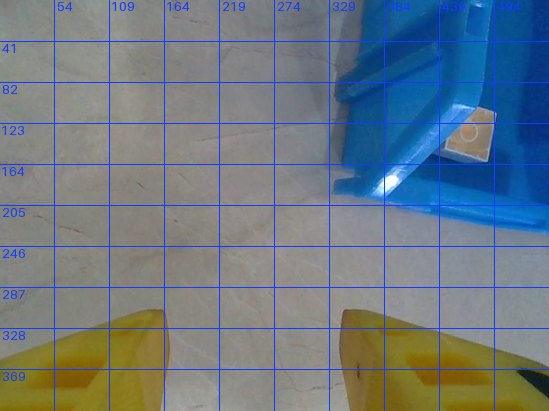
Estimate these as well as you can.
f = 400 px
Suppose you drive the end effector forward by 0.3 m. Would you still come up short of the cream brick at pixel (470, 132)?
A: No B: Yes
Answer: A
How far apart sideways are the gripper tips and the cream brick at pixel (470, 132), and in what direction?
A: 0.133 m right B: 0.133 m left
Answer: A
